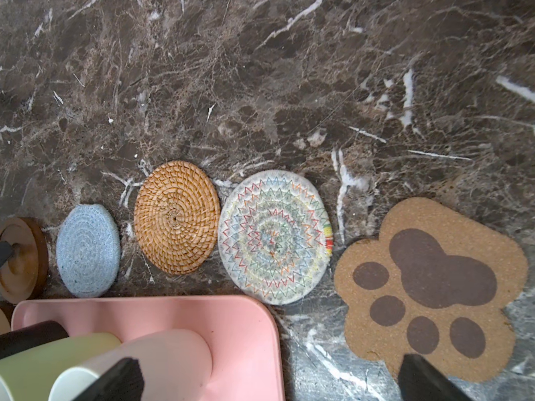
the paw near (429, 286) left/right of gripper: Right.
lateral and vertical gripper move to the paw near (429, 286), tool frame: 11 centimeters to the right, 4 centimeters down.
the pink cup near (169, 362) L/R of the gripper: Left.
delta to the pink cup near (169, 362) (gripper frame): 8 centimeters to the left, 10 centimeters down, 8 centimeters forward.
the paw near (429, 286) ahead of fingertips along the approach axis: 9 centimeters.
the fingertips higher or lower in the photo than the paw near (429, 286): Lower.
